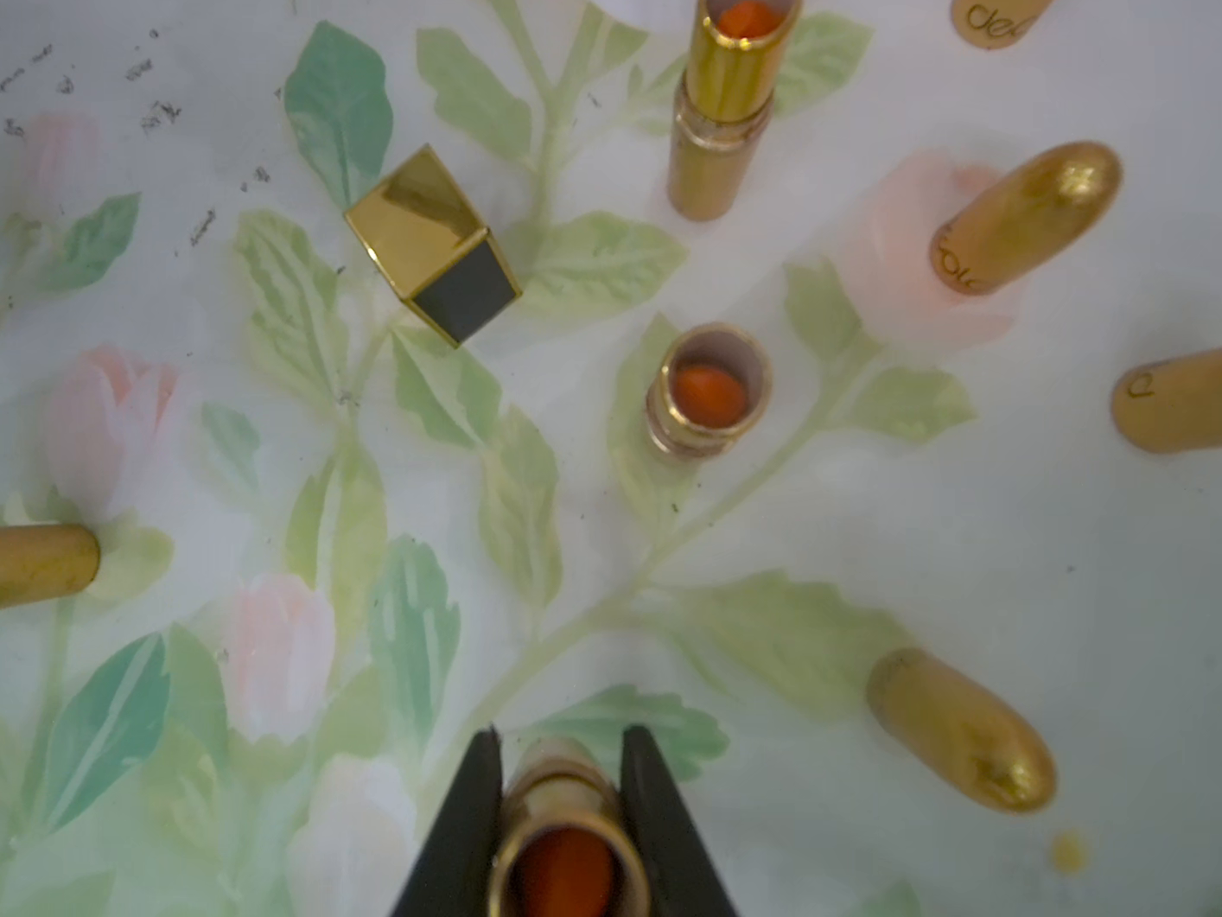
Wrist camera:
what's the real distance the square gold cap at (421, 231) to the gold lipstick cap at (1043, 206)
A: 12.0 cm B: 19.9 cm C: 33.1 cm
A
Not the length, the width: how wide is the gold lipstick cap at (1043, 206), in cm?
1.8 cm
What's the camera's distance to the square gold cap at (421, 231)?
A: 11.7 cm B: 6.3 cm
A
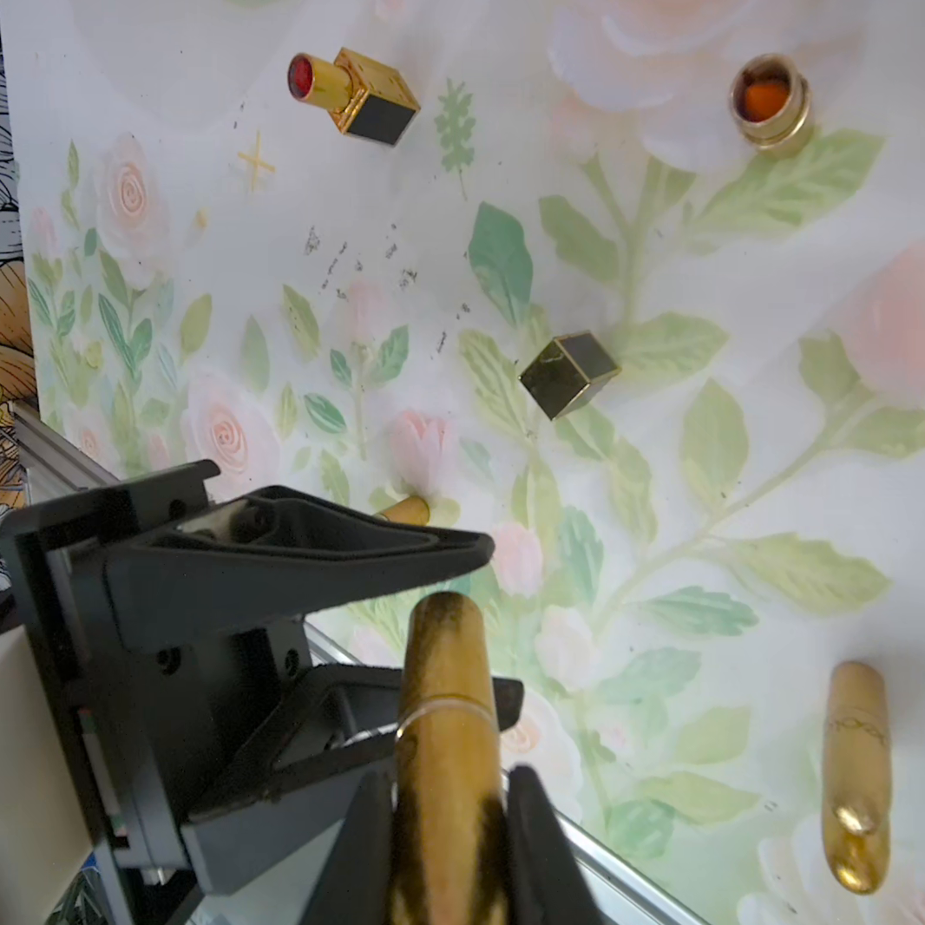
What's the camera's distance to the gold bullet-shaped lipstick at (355, 86)?
A: 25.3 cm B: 17.9 cm C: 35.8 cm D: 12.7 cm
A
